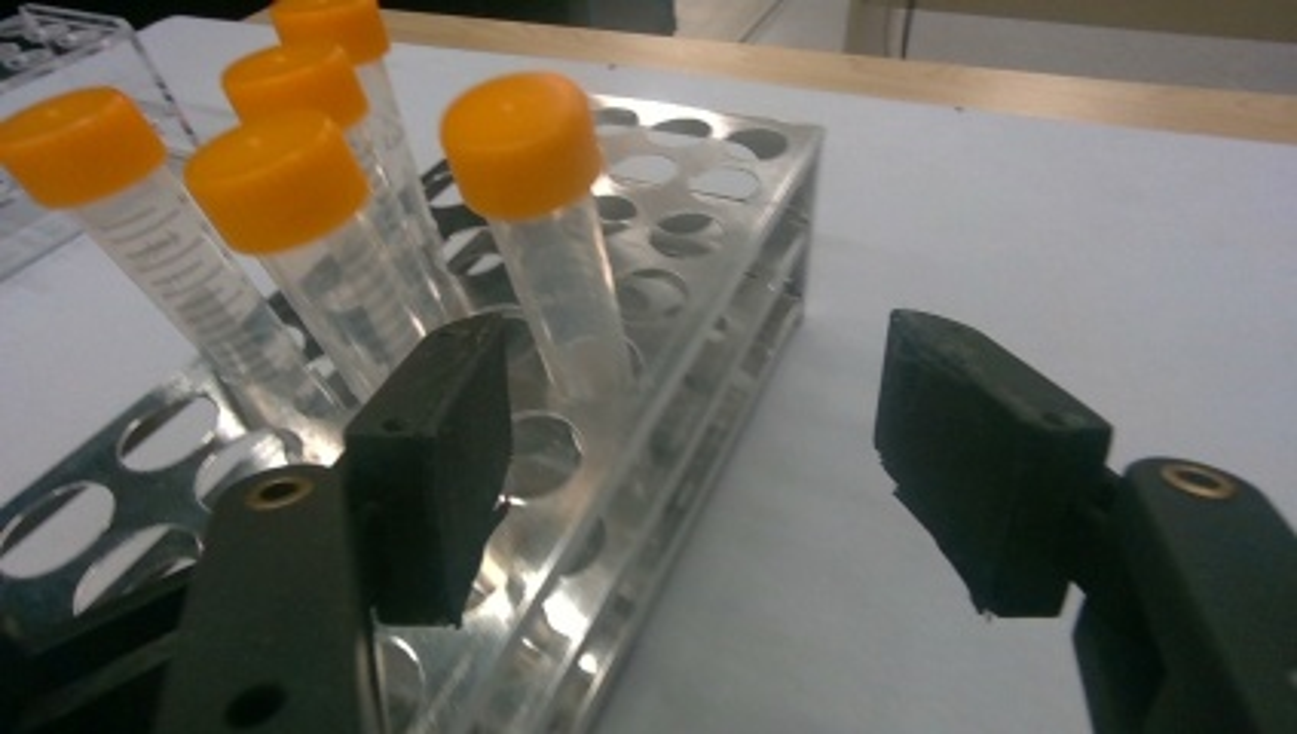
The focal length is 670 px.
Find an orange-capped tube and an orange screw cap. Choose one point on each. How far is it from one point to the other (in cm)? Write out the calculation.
Orange-capped tube: at (521, 145), depth ≈ 8.8 cm
Orange screw cap: at (273, 175), depth ≈ 8.5 cm
Offset in the image plane ≈ 3.2 cm
Depth offset = 8.8 − 8.5 = 0.3 cm
Total distance = √(offset in the image plane² + depth offset²) = √(3.2² + 0.3²) = 3.2 cm
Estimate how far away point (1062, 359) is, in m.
0.225
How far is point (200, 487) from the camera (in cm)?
12.1
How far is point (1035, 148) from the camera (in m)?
0.311
